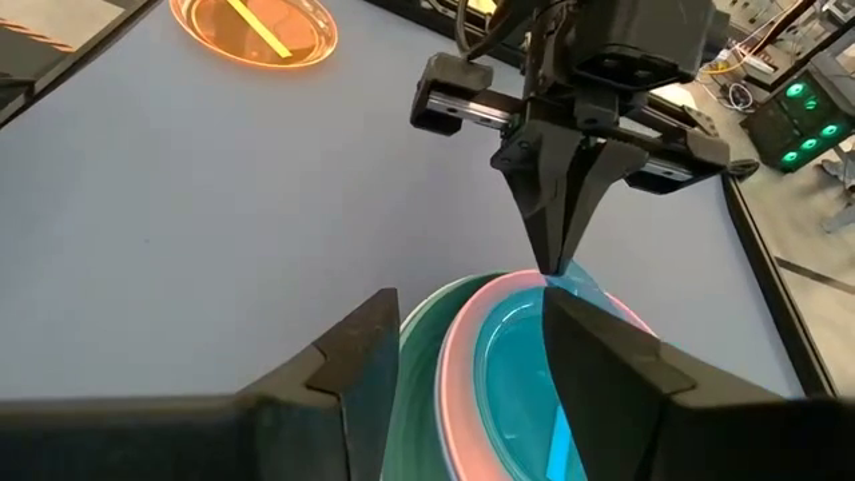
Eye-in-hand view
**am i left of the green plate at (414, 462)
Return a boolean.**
false

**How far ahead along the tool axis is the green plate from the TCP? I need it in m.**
about 0.077 m

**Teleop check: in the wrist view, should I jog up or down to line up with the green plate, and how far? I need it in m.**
0.135 m down

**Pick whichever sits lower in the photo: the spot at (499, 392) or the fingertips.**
the spot at (499, 392)

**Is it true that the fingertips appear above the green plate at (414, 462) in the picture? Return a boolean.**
true

